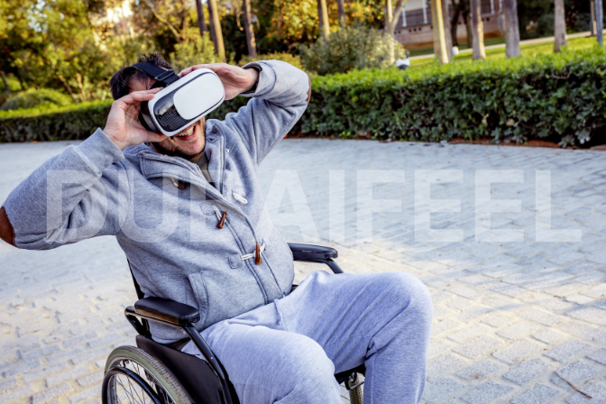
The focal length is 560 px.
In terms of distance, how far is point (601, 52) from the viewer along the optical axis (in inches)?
272

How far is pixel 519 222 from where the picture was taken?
194 inches

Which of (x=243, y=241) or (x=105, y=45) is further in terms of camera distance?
(x=105, y=45)

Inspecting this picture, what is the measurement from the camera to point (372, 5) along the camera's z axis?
26.3 metres

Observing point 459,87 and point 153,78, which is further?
point 459,87

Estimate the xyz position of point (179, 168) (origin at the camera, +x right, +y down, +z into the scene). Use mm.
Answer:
(-468, -128, 2129)

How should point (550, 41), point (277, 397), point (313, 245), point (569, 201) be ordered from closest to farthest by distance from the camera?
point (277, 397), point (313, 245), point (569, 201), point (550, 41)

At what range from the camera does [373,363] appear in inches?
76.6

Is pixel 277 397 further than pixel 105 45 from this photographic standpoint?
No

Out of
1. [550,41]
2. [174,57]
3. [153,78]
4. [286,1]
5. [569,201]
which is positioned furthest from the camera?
[550,41]

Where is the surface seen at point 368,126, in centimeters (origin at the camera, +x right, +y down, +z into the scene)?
(117, -134, 1000)

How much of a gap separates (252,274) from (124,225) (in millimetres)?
505

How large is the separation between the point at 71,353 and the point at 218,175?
83.3 inches

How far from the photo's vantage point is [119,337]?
379 cm

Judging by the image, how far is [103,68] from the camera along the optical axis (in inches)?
948

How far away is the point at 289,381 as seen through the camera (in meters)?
1.69

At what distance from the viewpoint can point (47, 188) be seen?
1760 mm

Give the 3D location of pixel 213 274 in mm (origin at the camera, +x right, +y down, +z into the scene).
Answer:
(-334, 271, 2092)

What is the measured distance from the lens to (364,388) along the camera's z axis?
1.94 m

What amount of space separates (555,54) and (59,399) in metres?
7.25

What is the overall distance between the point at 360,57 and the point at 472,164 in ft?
23.3

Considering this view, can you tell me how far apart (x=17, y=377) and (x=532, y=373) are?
2953 millimetres

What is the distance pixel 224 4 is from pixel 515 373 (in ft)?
105
